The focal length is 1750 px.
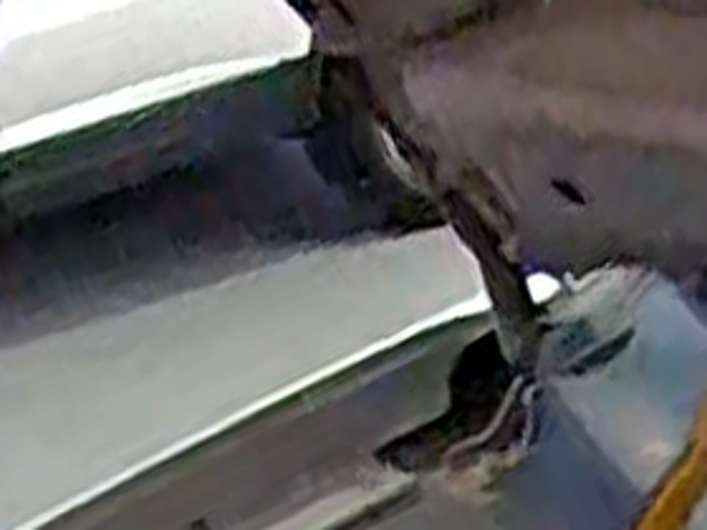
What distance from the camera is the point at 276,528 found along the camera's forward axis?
91.3 centimetres

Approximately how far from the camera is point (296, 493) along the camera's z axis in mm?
917

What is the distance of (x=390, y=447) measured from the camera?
981 mm

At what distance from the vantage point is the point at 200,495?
2.931 ft

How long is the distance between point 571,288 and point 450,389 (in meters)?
0.088

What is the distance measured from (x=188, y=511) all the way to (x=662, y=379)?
27.2cm

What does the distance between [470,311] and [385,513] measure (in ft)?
0.410

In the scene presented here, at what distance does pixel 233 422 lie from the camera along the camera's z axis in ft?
3.033

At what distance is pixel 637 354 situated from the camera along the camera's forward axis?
3.202ft

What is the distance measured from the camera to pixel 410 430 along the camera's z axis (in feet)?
3.275

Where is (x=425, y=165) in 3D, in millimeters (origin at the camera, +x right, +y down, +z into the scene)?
(34, -47, 842)

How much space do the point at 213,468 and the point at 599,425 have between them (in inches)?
8.74

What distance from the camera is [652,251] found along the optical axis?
88.2 cm

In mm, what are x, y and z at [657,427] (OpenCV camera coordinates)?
(165, 89, 980)

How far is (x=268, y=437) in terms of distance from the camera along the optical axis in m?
0.935

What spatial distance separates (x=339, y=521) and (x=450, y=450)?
10.6 centimetres

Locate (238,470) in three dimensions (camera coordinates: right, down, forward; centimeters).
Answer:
(-6.0, 10.8, 91.4)
